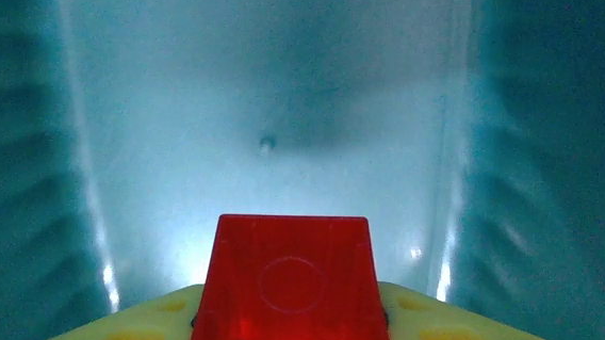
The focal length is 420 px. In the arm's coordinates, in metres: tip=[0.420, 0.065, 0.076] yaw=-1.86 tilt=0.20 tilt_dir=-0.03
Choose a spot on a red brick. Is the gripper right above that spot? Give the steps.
Red brick: pixel (289, 301)
Spot straight below the gripper: (291, 306)
Offset right in the image ≈ 0.000 m
Offset up in the image ≈ 0.010 m
Image right, in the arm's axes = (cos(yaw), sin(yaw)) = (cos(-1.86), sin(-1.86)) = (-0.285, -0.958)
Image up, in the arm's axes = (-sin(yaw), cos(yaw)) = (0.958, -0.285)
Move = offset right × image right + offset up × image up = 0.000 × (-0.285, -0.958) + 0.010 × (0.958, -0.285) = (0.010, -0.003) m
Goal = tip + move = (0.420, 0.065) + (0.010, -0.003) = (0.430, 0.062) m
Distance to move = √(0.010² + (-0.003)²) = 0.010 m
Lined up (within 0.02 m)? 0.010 < 0.02, so yes
